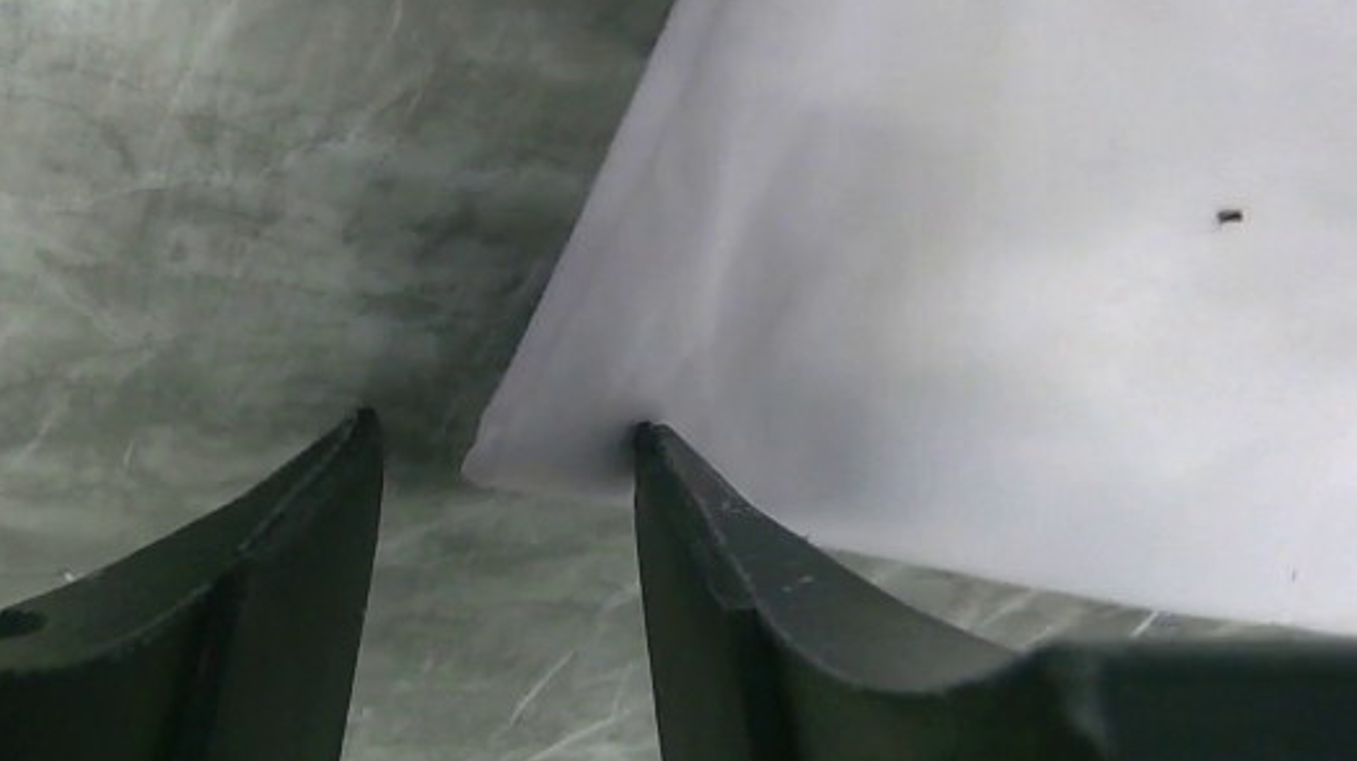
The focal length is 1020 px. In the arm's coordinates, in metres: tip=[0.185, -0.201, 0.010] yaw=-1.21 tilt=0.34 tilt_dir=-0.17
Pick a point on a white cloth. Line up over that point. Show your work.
White cloth: at (1029, 3)
Spot straight below the gripper: (501, 422)
Error right in the picture: about 0.067 m
Error up in the picture: about 0.061 m
Picture right, in the arm's axes = (cos(yaw), sin(yaw)) = (cos(-1.21), sin(-1.21)) = (0.353, -0.936)
Picture up, in the arm's axes = (-sin(yaw), cos(yaw)) = (0.936, 0.353)
Move = error right * picture right + error up * picture up = 0.067 * (0.353, -0.936) + 0.061 * (0.936, 0.353) = (0.081, -0.041) m
Target = tip + move = (0.185, -0.201) + (0.081, -0.041) = (0.266, -0.242) m
Length of the move = sqrt(0.081^2 + (-0.041)^2) = 0.091 m
Lined up to begin with (within 0.02 m)? 0.091 >= 0.02, so no
